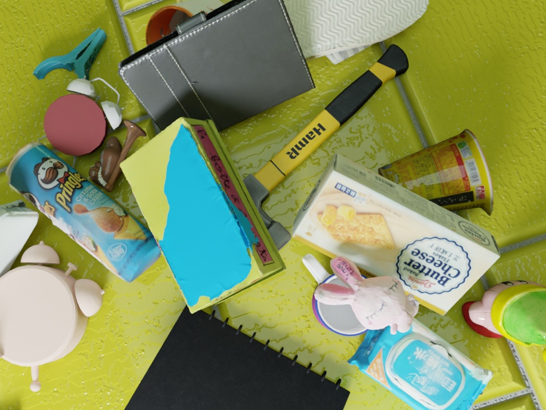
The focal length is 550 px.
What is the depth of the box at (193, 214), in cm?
69.4
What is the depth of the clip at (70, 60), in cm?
80.4
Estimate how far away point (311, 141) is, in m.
0.718
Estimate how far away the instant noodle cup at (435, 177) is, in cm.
67.5
